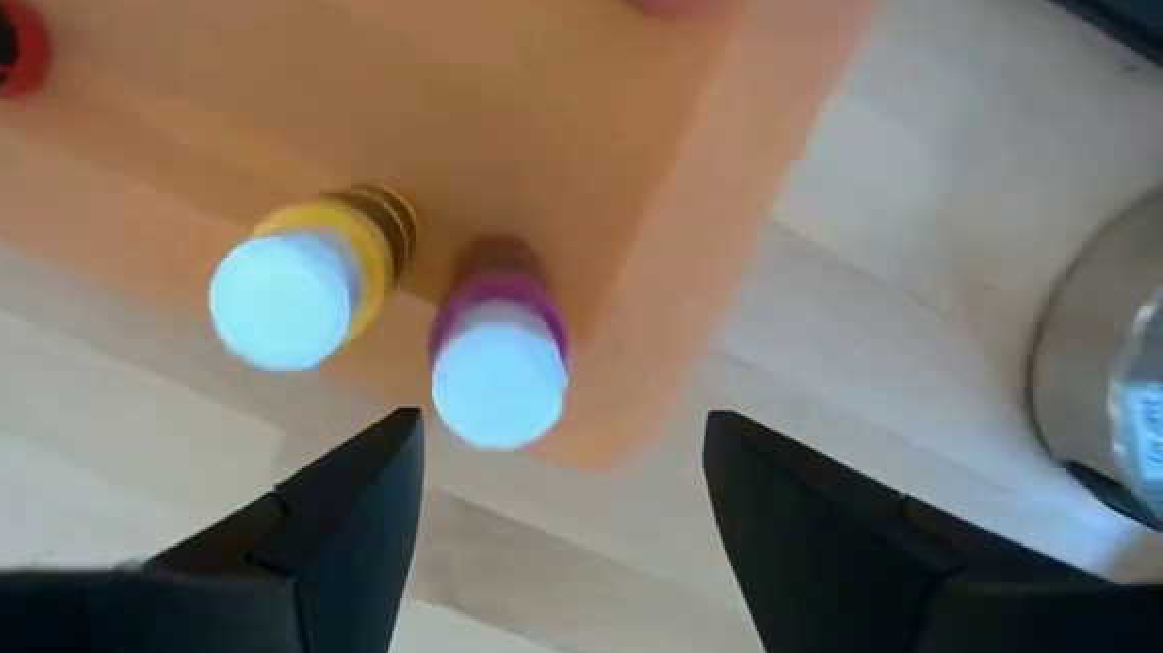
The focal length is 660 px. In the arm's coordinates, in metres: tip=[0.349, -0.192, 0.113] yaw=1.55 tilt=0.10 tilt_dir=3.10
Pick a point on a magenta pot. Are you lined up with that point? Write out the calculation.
Magenta pot: at (500, 361)
Going straight down, the gripper lands at: (563, 388)
Gap right in the image ≈ -0.012 m
Gap up in the image ≈ 0.006 m
Image right, in the arm's axes = (cos(yaw), sin(yaw)) = (cos(1.55), sin(1.55)) = (0.021, 1.000)
Image up, in the arm's axes = (-sin(yaw), cos(yaw)) = (-1.000, 0.021)
Move = gap right × image right + gap up × image up = -0.012 × (0.021, 1.000) + 0.006 × (-1.000, 0.021) = (-0.006, -0.012) m
New position = tip + move = (0.349, -0.192) + (-0.006, -0.012) = (0.343, -0.204) m
Distance to move = √((-0.006)² + (-0.012)²) = 0.013 m
Lined up (within 0.02 m)? 0.013 < 0.02, so yes
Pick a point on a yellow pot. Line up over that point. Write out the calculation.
Yellow pot: at (301, 291)
Going straight down, the gripper lands at: (563, 388)
Gap right in the image ≈ -0.050 m
Gap up in the image ≈ 0.020 m
Image right, in the arm's axes = (cos(yaw), sin(yaw)) = (cos(1.55), sin(1.55)) = (0.021, 1.000)
Image up, in the arm's axes = (-sin(yaw), cos(yaw)) = (-1.000, 0.021)
Move = gap right × image right + gap up × image up = -0.050 × (0.021, 1.000) + 0.020 × (-1.000, 0.021) = (-0.021, -0.050) m
New position = tip + move = (0.349, -0.192) + (-0.021, -0.050) = (0.328, -0.242) m
Distance to move = √((-0.021)² + (-0.050)²) = 0.054 m
Lined up before the move (within 0.02 m)? 0.054 ≥ 0.02, so no
